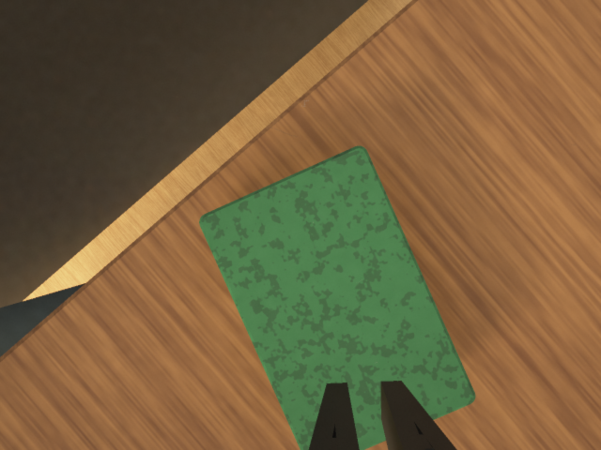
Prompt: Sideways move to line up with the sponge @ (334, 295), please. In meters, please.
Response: Just about 0.002 m left.

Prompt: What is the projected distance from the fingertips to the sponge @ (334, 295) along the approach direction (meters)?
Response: Estimated 0.062 m.

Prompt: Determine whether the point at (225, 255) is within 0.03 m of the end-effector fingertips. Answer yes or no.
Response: No.

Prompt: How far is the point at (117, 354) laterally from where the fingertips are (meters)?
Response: Something like 0.086 m left.

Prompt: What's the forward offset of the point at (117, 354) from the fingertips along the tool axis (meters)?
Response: Estimated 0.085 m.

